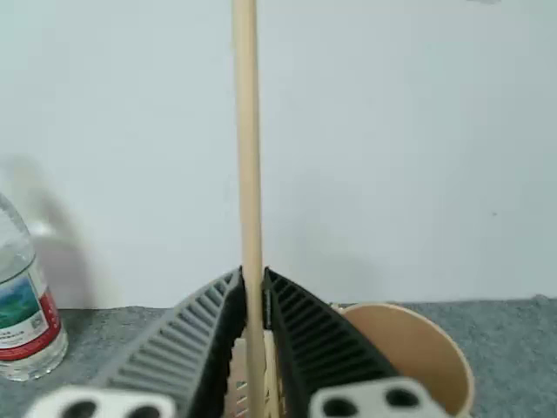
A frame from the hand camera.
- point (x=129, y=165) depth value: 364 millimeters
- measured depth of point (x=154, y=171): 368 millimeters
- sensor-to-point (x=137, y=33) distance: 293 millimeters
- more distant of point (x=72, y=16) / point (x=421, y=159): Point (x=421, y=159)
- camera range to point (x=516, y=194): 410 millimeters
